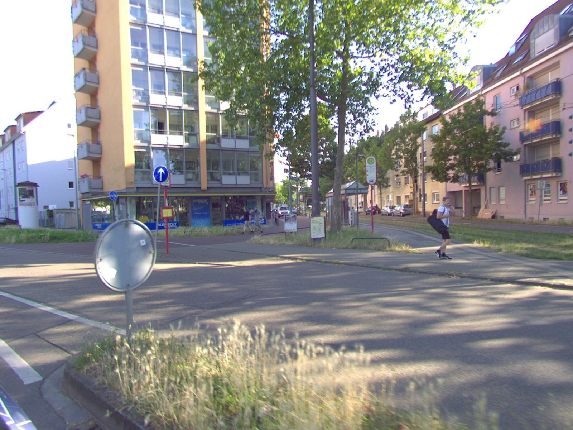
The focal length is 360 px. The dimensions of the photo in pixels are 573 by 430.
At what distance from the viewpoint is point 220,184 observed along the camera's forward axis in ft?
88.9

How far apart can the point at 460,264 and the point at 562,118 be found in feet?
79.8

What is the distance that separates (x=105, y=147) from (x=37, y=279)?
22184 mm

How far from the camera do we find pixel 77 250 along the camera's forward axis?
15.7 metres

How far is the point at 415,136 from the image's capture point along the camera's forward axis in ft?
144

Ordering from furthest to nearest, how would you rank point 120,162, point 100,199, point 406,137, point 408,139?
point 408,139, point 406,137, point 100,199, point 120,162

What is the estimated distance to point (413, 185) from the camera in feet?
168

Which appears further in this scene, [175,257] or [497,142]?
[497,142]

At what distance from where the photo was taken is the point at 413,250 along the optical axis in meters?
12.4

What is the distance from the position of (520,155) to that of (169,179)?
29134 mm

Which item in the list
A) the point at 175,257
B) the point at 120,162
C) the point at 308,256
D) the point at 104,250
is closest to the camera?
the point at 308,256

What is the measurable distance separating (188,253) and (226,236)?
28.1ft

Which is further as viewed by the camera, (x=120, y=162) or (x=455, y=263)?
(x=120, y=162)

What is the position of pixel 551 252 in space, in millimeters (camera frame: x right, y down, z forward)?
(7558, 1051, 10396)

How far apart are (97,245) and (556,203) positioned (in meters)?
30.8

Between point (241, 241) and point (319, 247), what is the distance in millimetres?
5107

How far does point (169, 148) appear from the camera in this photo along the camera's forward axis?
25.6 meters

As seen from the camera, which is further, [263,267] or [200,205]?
[200,205]

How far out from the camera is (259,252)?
42.1ft

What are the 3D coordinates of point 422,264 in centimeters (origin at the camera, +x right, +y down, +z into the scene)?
(344, 122, 917)

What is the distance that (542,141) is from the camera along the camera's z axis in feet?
91.4

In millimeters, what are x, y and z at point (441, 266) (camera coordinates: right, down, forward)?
(3743, 1211, 8766)

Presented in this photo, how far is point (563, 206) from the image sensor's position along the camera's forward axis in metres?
26.2
